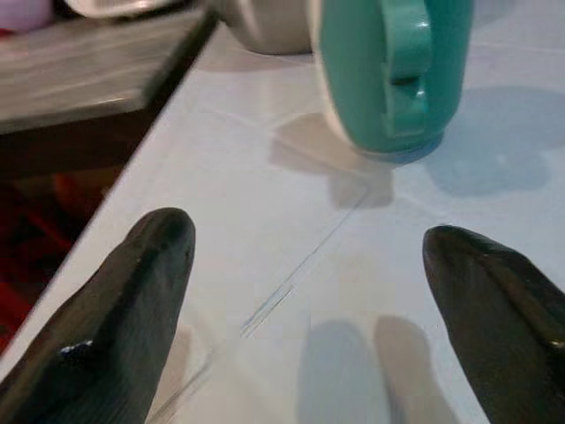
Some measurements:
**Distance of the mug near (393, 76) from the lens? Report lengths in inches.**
about 5.4 in

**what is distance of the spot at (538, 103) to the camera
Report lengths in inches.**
about 8.7 in

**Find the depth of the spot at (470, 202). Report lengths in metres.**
about 0.171 m

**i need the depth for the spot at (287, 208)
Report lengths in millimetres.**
about 194 mm

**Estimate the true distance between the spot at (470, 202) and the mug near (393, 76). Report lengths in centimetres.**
about 7.5 cm

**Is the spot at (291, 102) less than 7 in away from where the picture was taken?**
no

